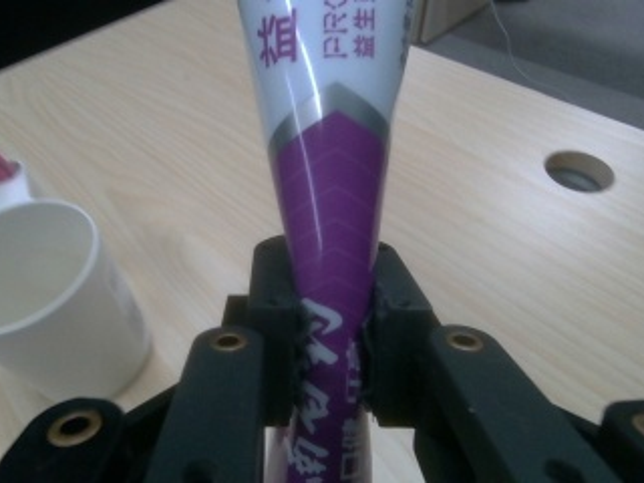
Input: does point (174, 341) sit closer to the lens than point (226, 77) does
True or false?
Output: True
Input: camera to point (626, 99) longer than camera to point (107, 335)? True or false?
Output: True
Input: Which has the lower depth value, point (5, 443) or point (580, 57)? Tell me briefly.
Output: Of point (5, 443) and point (580, 57), the lower depth value goes to point (5, 443).
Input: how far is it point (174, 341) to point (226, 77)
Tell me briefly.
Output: Point (226, 77) lies at a distance from point (174, 341) of about 303 mm.
